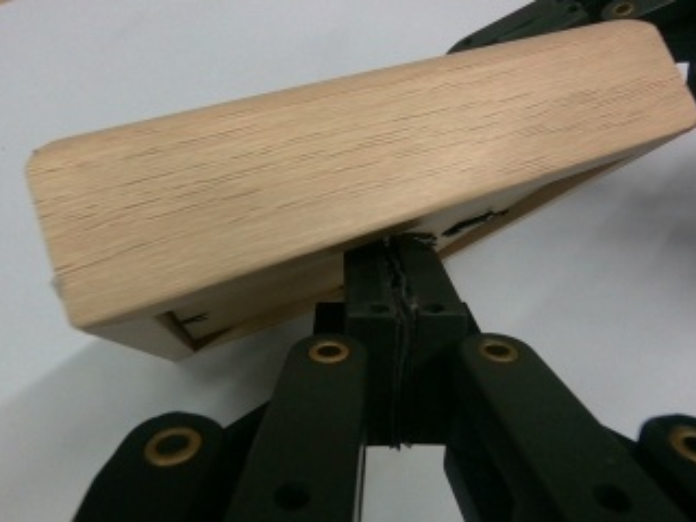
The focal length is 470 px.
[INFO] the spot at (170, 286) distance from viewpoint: 2.6 inches
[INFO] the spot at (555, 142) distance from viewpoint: 3.4 inches
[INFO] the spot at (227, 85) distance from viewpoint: 10.7 inches
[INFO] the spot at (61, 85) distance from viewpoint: 10.3 inches
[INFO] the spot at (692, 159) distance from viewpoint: 10.5 inches
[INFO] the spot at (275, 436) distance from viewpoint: 2.1 inches
